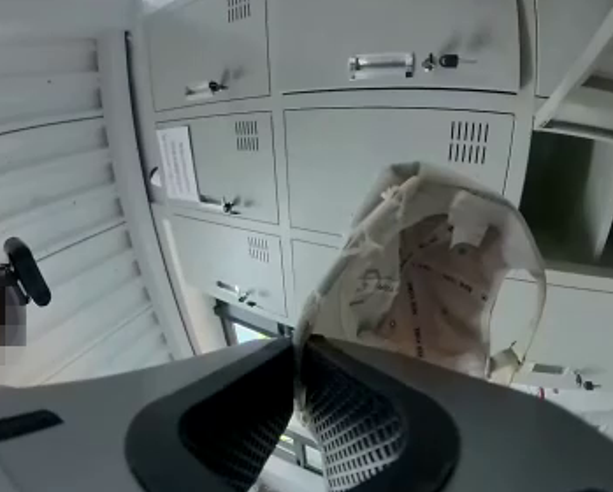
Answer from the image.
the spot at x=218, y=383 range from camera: 2.9 inches.
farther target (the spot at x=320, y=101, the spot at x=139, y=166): The spot at x=139, y=166.
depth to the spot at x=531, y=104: 11.9 inches.
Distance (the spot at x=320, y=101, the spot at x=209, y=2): 14.5 inches.
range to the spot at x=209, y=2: 16.9 inches.
